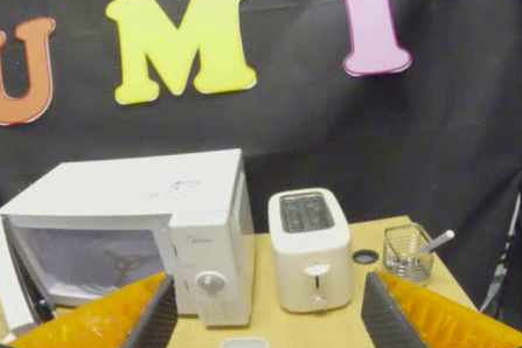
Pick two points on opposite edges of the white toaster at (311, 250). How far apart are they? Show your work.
Actual size ≈ 11.4 cm
Opposite edges: (273, 255), (350, 246)
Apparent size = sqrt((350 - 273)^2 + (255 - 246)^2) = 78 px
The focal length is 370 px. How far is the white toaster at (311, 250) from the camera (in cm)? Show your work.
Distance = focal length * actual size / apparent size = 370 * 11.4 / 78 = 54.1 cm
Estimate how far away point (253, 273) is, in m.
0.683
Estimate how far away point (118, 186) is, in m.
0.598
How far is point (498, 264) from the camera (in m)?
0.953
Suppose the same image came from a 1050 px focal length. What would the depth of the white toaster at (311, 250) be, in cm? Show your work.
Distance = focal length * actual size / apparent size = 1050 * 11.4 / 78 = 153.5 cm
